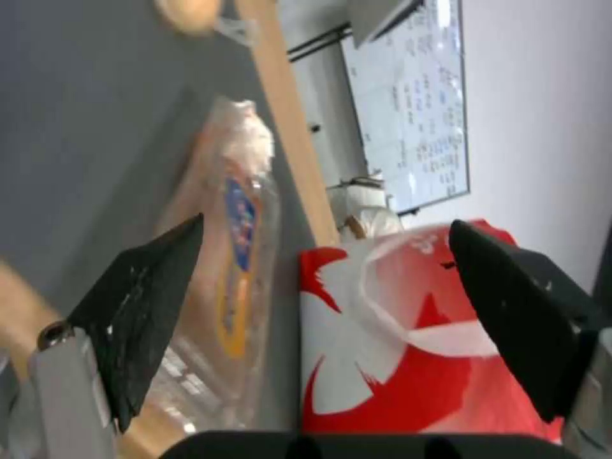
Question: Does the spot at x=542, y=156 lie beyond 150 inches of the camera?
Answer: nope

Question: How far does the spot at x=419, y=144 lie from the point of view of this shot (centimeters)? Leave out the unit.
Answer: 303.3

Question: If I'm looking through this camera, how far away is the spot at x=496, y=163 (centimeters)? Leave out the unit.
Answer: 298.9

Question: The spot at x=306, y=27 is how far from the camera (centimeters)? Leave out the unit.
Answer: 276.5

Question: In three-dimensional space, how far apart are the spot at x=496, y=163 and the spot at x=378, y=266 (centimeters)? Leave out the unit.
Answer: 318.5

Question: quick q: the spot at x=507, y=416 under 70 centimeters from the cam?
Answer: yep

